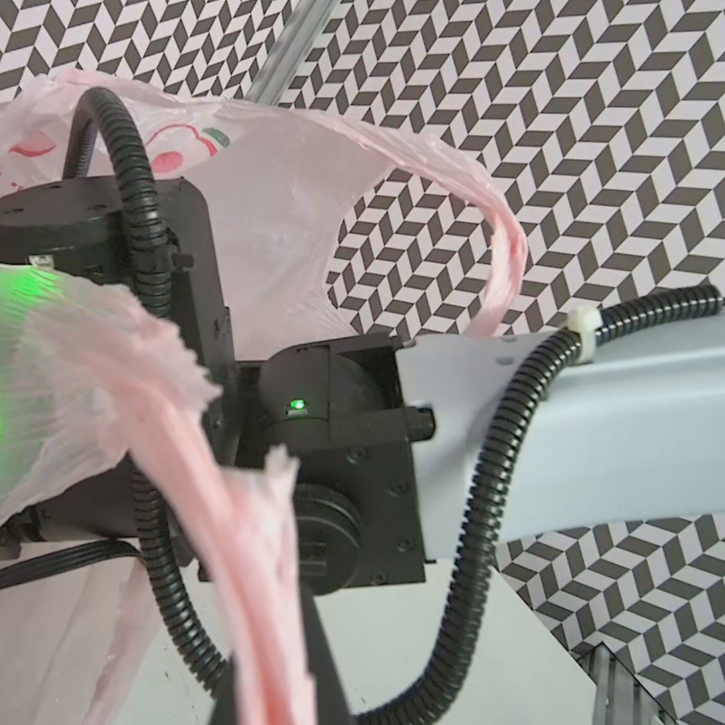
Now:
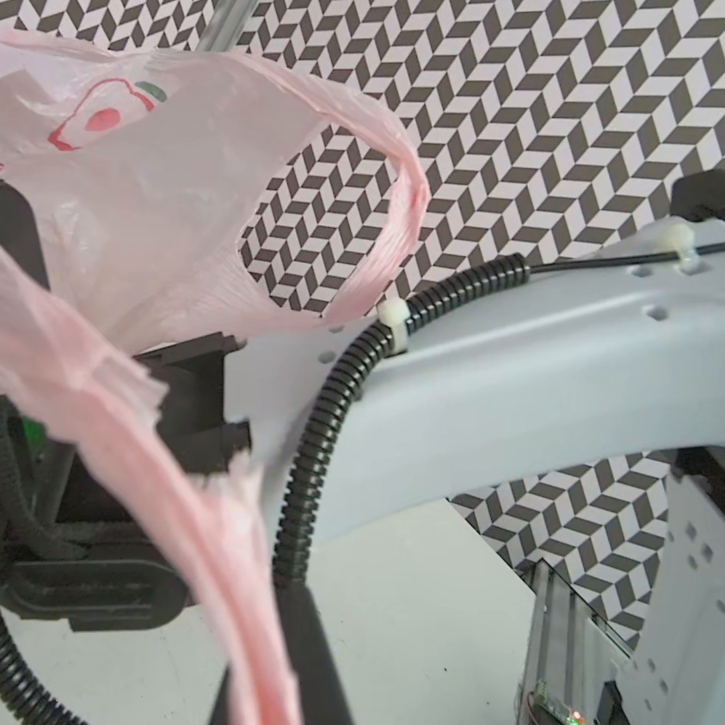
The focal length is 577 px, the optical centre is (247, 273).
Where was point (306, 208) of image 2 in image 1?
[355, 254]
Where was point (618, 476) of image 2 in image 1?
[690, 559]
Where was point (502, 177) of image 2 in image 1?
[565, 231]
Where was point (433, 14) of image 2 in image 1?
[493, 62]
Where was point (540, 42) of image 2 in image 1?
[608, 93]
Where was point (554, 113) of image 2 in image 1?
[623, 166]
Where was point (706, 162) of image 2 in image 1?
out of view
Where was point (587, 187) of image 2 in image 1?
[659, 246]
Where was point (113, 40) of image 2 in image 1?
[167, 83]
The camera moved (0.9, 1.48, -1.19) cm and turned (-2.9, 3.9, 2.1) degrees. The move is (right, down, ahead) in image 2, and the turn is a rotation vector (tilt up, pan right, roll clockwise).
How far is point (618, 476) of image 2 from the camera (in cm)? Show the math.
In image 1: (690, 559)
Lens distortion: small, but non-square pixels can throw off triangulation
Estimated depth ≈ 65.7 cm
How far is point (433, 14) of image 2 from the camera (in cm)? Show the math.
In image 1: (493, 62)
Lens distortion: small, but non-square pixels can throw off triangulation
Estimated depth ≈ 67.3 cm
